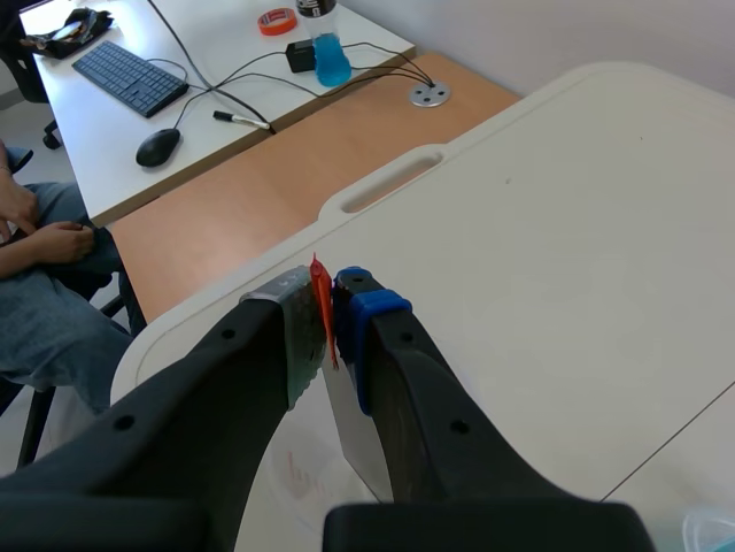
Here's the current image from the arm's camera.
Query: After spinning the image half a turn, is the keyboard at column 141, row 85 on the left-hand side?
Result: no
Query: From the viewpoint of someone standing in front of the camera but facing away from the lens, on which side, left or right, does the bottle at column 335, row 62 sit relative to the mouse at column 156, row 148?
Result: right
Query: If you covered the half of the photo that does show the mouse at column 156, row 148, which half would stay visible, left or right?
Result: right
